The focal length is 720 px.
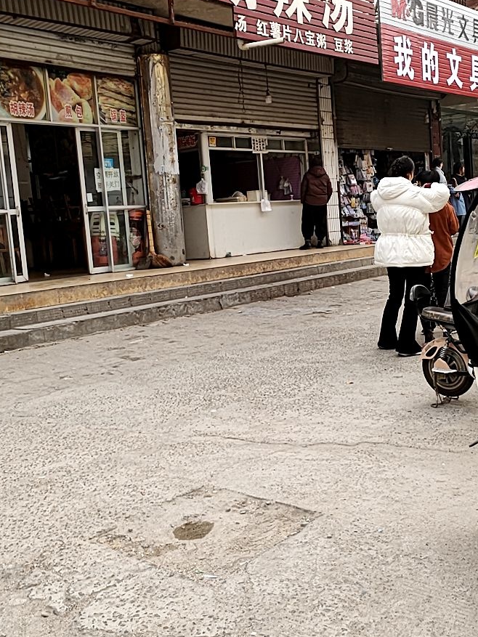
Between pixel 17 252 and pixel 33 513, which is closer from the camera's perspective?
pixel 33 513

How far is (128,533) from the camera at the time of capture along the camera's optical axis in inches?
137

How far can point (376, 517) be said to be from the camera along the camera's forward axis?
3.43 meters

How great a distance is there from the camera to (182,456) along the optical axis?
177 inches

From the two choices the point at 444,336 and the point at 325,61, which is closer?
the point at 444,336

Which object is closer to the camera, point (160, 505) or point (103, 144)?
point (160, 505)

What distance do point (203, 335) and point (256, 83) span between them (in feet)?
22.6

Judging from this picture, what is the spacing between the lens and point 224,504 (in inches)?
147

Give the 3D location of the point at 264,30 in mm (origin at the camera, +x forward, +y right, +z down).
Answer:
(10321, 378, -4201)

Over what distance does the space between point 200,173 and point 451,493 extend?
32.2 ft

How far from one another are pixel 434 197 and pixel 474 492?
10.7 feet

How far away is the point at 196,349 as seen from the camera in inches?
299

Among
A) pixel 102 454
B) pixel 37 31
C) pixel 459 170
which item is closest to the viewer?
pixel 102 454

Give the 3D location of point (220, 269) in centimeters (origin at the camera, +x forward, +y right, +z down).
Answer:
(1099, -27, -75)

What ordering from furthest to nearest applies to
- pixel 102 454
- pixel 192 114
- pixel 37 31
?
pixel 192 114, pixel 37 31, pixel 102 454

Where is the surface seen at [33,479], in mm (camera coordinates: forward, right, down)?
(4276, -1172, 923)

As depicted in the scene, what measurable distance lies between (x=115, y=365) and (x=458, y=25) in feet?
38.4

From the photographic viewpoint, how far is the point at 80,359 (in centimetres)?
738

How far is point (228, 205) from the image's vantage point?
42.7 feet

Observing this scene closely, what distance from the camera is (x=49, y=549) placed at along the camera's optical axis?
3402 mm

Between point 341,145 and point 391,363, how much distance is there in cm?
984

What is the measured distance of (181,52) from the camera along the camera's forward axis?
11.9m

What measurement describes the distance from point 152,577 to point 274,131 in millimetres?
11977
